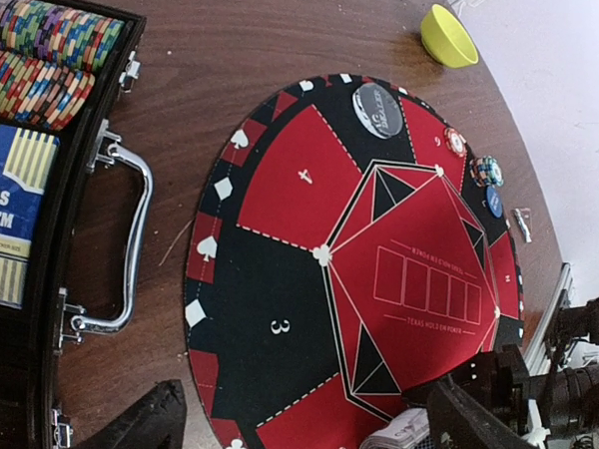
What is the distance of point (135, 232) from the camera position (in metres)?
0.176

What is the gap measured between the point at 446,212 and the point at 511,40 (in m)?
0.591

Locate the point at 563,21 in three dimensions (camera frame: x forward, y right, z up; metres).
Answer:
(0.487, 0.577, 0.451)

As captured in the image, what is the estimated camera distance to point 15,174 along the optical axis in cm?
12.8

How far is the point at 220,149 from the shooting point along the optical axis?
0.748ft

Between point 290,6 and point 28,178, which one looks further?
point 290,6

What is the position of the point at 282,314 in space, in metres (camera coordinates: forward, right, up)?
(0.221, -0.012, -0.061)

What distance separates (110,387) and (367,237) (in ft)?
0.728

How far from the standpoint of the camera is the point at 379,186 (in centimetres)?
30.4

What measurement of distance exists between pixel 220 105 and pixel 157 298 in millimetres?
145

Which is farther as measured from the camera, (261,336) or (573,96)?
(573,96)

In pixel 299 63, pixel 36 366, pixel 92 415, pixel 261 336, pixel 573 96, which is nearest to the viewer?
pixel 36 366

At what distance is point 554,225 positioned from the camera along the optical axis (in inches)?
25.34

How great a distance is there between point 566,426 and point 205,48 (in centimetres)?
40.9

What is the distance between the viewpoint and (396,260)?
0.293 metres

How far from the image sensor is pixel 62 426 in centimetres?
11.2

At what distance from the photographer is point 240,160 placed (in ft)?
0.760

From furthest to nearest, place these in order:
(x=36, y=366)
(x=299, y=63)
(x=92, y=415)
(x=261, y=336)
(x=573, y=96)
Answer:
(x=573, y=96), (x=299, y=63), (x=261, y=336), (x=92, y=415), (x=36, y=366)

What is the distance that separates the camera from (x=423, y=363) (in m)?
0.283

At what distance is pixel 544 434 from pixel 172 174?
1.058 ft

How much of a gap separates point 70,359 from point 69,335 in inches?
1.23

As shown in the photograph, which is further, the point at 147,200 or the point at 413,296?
the point at 413,296

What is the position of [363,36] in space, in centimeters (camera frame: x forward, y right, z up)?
(36.6, 7.9, 23.2)
